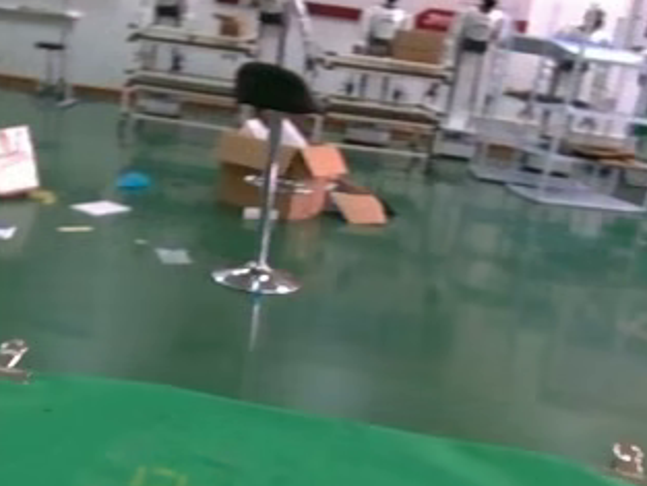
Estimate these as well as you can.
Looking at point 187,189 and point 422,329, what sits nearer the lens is point 422,329.
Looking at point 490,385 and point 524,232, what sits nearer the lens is point 490,385.
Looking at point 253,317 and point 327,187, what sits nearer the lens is point 253,317.
